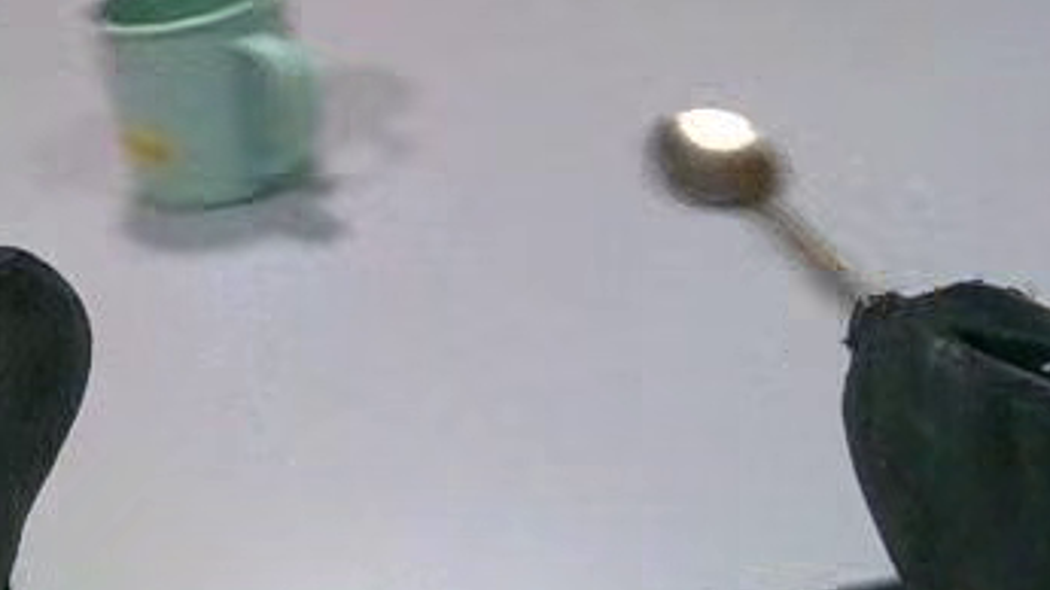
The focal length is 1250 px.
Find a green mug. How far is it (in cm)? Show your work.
Position in the image: (205, 80)
Edge pixels: (112, 111), (307, 62)
Span in pixels = √((307 − 112)² + (111 − 62)²) = 201 px
True span ≈ 7.2 cm
Depth = focal length × true span / span in pixels = 1250 × 7.2 / 201 = 44.8 cm
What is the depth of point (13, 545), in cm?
9.1
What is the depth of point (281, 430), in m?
0.347
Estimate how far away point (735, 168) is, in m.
0.403
